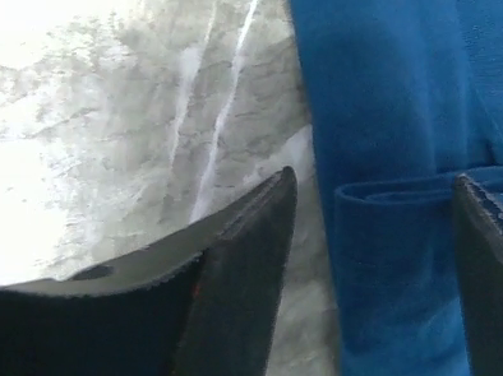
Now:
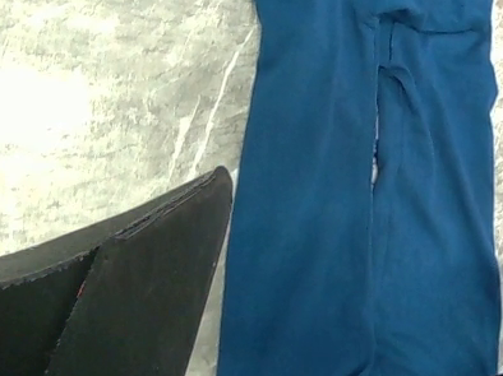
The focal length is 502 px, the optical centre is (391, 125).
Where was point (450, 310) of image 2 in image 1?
out of view
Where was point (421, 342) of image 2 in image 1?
out of view
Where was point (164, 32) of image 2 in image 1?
out of view
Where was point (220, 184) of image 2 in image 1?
on the gripper
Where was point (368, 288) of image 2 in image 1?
hidden
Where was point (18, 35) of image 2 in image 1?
out of view
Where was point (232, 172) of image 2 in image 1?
[287, 145]
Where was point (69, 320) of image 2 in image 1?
on the gripper
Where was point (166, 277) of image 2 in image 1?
on the gripper
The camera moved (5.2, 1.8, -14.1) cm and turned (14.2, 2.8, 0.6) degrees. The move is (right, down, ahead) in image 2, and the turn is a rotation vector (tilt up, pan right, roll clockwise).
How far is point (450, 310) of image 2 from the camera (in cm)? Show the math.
Match in image 1: out of view, so can't triangulate
Depth by eye ≈ 36.2 cm
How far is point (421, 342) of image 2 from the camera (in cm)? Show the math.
Match in image 1: out of view, so can't triangulate
Depth by eye ≈ 34.3 cm
